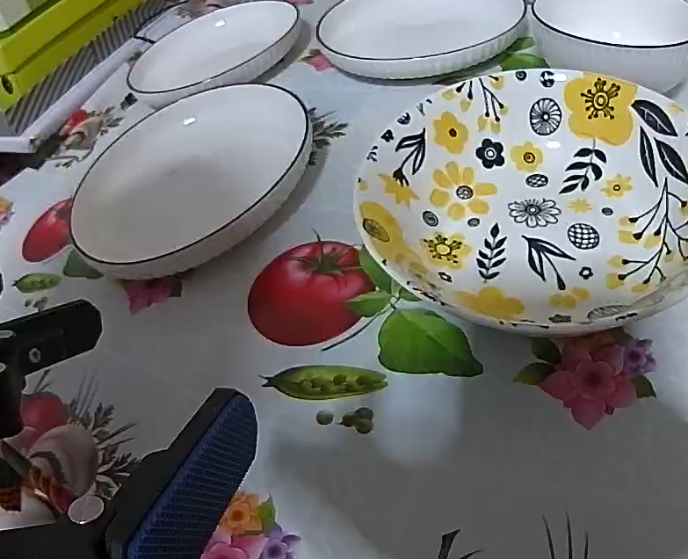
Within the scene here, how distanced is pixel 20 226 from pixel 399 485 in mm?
384

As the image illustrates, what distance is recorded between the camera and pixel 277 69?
454 millimetres

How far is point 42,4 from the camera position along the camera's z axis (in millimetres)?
528

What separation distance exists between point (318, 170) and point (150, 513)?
11.23 inches

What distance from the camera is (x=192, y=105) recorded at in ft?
1.28

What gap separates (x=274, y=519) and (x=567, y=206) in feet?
0.68

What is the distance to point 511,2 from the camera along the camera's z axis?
399 millimetres

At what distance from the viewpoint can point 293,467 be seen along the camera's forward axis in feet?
0.71

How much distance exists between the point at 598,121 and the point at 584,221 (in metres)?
0.06

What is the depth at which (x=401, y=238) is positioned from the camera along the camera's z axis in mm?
247

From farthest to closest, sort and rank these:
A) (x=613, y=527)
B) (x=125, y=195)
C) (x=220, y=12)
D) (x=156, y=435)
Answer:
(x=220, y=12), (x=125, y=195), (x=156, y=435), (x=613, y=527)

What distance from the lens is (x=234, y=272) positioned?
0.30m

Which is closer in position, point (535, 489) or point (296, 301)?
point (535, 489)

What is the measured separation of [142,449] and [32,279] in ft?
0.63

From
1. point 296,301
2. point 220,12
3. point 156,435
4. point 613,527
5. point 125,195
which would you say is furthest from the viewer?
point 220,12

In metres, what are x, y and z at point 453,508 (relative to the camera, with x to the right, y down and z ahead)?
(0.038, 0.088, 0.190)

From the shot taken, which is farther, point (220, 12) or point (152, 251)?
point (220, 12)

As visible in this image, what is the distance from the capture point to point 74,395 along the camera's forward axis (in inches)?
10.82

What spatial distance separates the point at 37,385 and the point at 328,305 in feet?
0.62

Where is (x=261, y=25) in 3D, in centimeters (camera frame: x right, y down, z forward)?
(-9.3, -24.8, 49.6)

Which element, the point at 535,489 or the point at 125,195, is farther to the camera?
the point at 125,195

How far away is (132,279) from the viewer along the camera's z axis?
32.2 cm

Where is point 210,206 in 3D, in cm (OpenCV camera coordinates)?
(-8.7, -4.5, 33.7)
